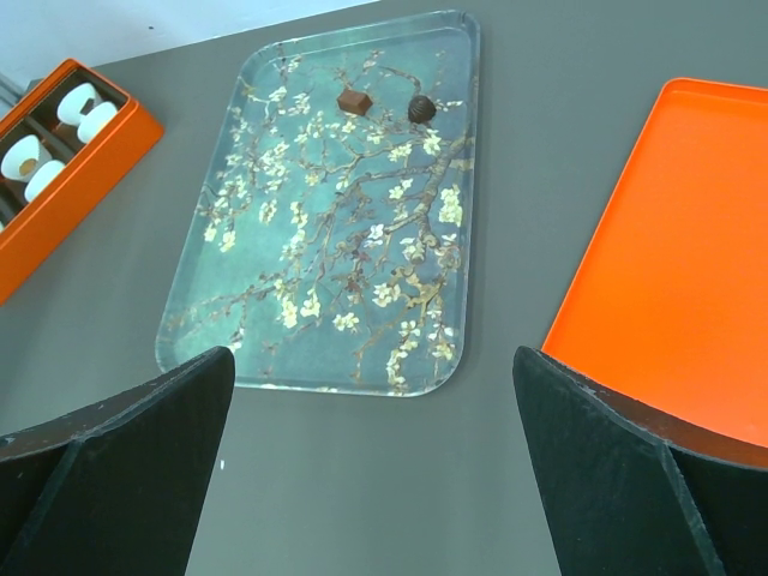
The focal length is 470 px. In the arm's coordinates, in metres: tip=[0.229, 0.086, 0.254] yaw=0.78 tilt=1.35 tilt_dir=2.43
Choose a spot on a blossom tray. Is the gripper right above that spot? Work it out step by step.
Blossom tray: at (323, 359)
Going straight down, the gripper lands at: (470, 457)
Gap right in the picture ≈ -0.124 m
Gap up in the picture ≈ 0.088 m
Picture right, in the arm's axes = (cos(yaw), sin(yaw)) = (cos(0.78), sin(0.78)) = (0.711, 0.703)
Picture up, in the arm's axes = (-sin(yaw), cos(yaw)) = (-0.703, 0.711)
Move = gap right · picture right + gap up · picture up = -0.124 · (0.711, 0.703) + 0.088 · (-0.703, 0.711) = (-0.150, -0.025) m
New position = tip + move = (0.229, 0.086) + (-0.150, -0.025) = (0.079, 0.061) m
Distance to move = √((-0.150)² + (-0.025)²) = 0.152 m
Lined up (within 0.02 m)? 0.152 ≥ 0.02, so no
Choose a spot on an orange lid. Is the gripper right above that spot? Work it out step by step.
Orange lid: at (672, 264)
Going straight down, the gripper lands at: (470, 457)
Gap right in the picture ≈ 0.172 m
Gap up in the picture ≈ 0.138 m
Picture right, in the arm's axes = (cos(yaw), sin(yaw)) = (cos(0.78), sin(0.78)) = (0.711, 0.703)
Picture up, in the arm's axes = (-sin(yaw), cos(yaw)) = (-0.703, 0.711)
Move = gap right · picture right + gap up · picture up = 0.172 · (0.711, 0.703) + 0.138 · (-0.703, 0.711) = (0.025, 0.219) m
New position = tip + move = (0.229, 0.086) + (0.025, 0.219) = (0.254, 0.305) m
Distance to move = √(0.025² + 0.219²) = 0.220 m
Lined up (within 0.02 m)? 0.220 ≥ 0.02, so no
